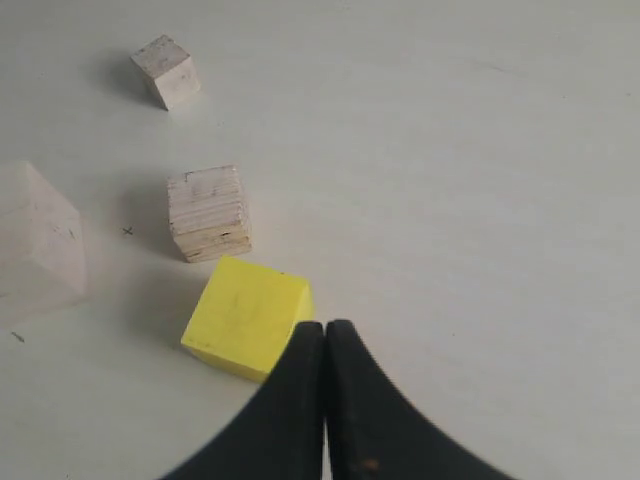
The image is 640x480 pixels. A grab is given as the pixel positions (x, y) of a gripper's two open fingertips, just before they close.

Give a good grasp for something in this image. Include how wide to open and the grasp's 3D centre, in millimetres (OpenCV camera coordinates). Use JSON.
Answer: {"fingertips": [[143, 100], [198, 63]], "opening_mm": 61, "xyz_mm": [-134, -126, 451]}

